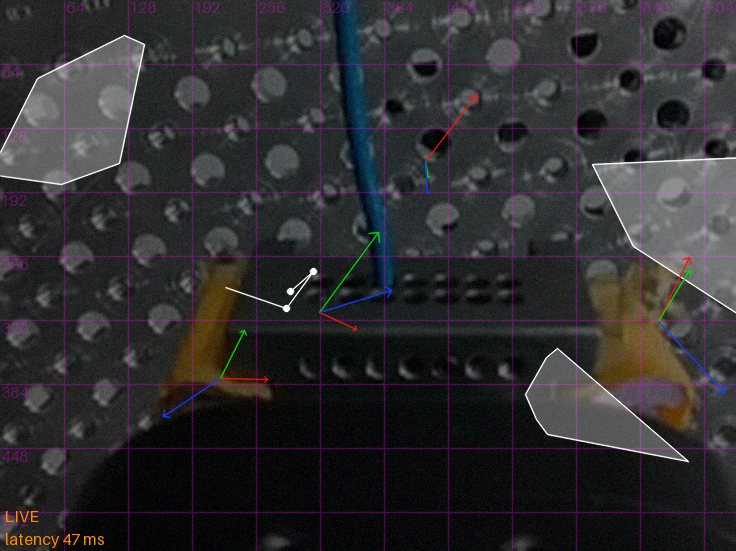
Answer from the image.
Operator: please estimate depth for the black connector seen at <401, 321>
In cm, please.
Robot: ~11.6 cm
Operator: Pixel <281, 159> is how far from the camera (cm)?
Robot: ~26.0 cm
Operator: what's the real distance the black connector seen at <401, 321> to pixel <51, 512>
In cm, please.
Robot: ~22.0 cm
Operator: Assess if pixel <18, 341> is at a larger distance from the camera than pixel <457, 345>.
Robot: yes
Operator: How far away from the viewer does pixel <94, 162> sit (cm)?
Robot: ~26.5 cm
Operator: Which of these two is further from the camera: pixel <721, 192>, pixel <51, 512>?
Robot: pixel <51, 512>
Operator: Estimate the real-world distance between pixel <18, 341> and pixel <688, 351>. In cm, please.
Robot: ~18.7 cm
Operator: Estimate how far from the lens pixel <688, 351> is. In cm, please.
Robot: ~26.7 cm
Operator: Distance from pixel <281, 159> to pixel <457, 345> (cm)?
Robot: ~15.4 cm
